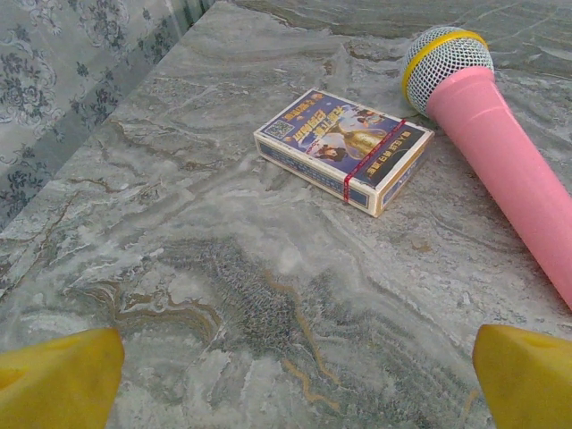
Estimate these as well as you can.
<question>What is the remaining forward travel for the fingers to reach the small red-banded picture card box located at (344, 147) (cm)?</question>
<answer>Roughly 12.7 cm</answer>
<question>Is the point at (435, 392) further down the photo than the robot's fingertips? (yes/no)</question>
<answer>Yes</answer>
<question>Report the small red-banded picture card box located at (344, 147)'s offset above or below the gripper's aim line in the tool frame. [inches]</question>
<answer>Up by 0.8 in</answer>
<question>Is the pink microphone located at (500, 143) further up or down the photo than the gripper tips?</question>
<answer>Up</answer>
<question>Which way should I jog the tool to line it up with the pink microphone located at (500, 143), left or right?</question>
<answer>Right</answer>
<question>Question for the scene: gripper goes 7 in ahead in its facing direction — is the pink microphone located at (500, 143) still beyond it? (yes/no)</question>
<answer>No</answer>
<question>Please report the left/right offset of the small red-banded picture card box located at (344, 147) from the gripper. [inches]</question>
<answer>Right by 1.1 in</answer>
